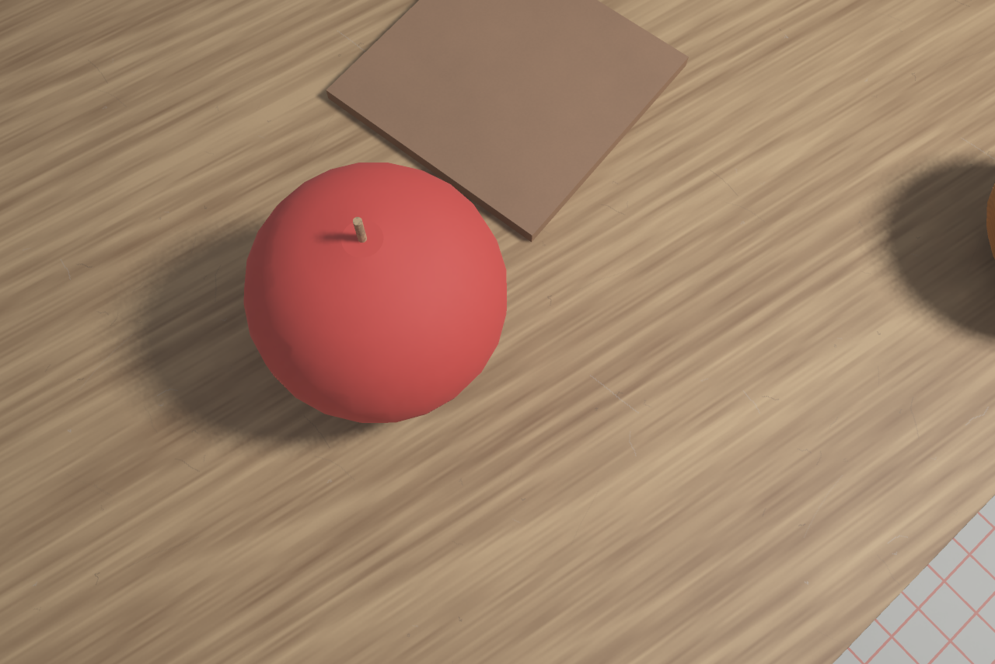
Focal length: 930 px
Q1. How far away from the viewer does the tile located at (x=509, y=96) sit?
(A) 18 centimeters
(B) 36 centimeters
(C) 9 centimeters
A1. B

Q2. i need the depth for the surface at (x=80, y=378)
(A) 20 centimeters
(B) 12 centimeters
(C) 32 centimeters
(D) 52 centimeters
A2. C

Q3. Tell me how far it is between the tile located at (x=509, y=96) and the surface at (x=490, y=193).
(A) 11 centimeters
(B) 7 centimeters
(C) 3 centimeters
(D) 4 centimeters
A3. D

